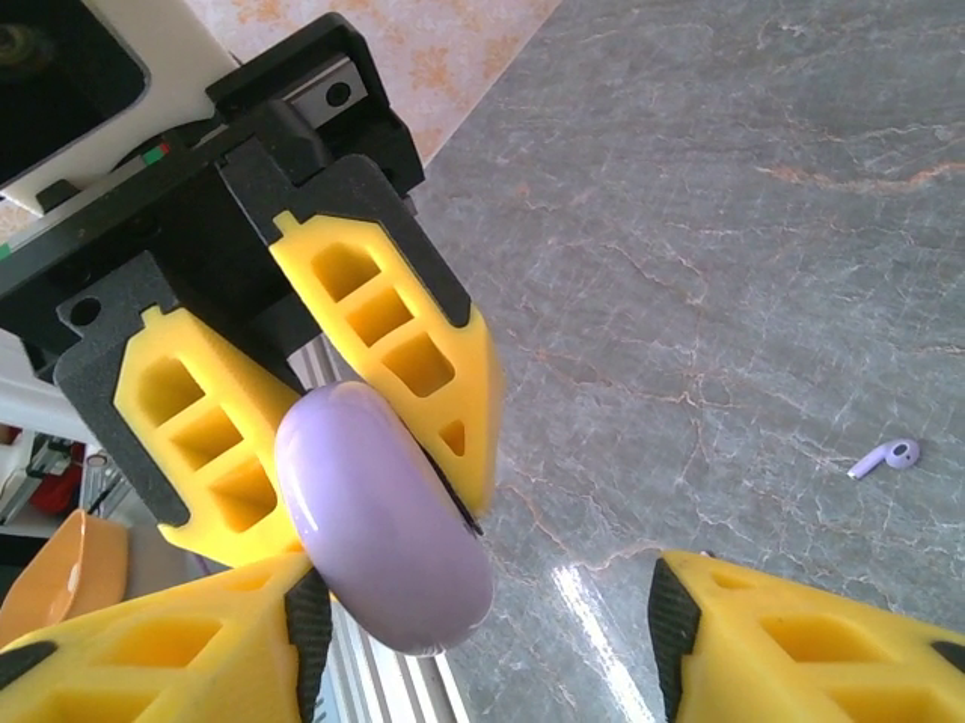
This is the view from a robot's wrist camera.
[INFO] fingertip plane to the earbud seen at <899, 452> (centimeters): 16.4
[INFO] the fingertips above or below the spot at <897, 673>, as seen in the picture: above
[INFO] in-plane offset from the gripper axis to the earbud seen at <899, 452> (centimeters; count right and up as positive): (19.7, -9.2)
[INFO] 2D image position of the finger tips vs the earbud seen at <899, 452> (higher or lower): lower
